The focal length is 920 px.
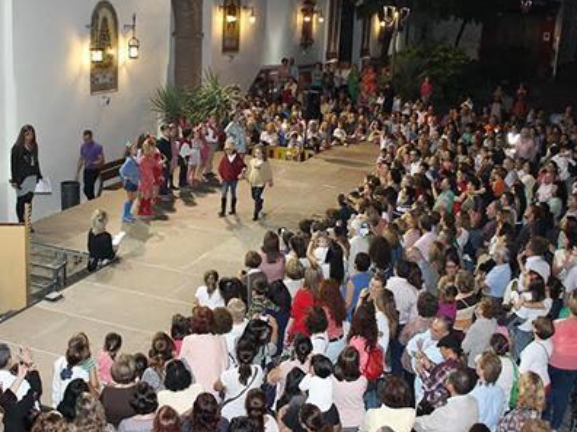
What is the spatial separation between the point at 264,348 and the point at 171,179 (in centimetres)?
938

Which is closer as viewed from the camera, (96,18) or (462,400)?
(462,400)

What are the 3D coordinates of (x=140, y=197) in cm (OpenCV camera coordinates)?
(-240, -31, 1495)

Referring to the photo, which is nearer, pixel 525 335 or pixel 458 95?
pixel 525 335

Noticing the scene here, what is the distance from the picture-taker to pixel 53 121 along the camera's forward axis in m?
15.9

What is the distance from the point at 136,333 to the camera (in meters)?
10.8

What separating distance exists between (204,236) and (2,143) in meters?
3.63

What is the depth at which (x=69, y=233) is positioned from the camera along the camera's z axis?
47.3 feet

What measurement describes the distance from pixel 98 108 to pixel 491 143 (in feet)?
23.8

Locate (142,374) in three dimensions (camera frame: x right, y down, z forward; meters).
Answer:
(-1.07, 1.16, 6.69)

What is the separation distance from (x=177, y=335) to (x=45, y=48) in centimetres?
928

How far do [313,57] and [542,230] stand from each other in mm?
19677

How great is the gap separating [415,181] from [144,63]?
7.62 metres

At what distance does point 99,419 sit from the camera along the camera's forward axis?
5.74m

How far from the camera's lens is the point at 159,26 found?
62.5 feet

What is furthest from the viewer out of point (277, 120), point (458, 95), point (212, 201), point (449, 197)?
point (458, 95)

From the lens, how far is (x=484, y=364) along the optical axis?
258 inches

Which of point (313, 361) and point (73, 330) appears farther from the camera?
point (73, 330)

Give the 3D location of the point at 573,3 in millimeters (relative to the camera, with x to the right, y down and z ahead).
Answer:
(14159, -10579, 46732)

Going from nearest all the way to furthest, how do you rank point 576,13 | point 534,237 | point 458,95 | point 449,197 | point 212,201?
point 534,237 < point 449,197 < point 212,201 < point 458,95 < point 576,13

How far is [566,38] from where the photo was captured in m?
46.9

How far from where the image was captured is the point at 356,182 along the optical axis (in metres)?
19.0

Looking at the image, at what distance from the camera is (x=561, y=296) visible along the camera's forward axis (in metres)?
9.86
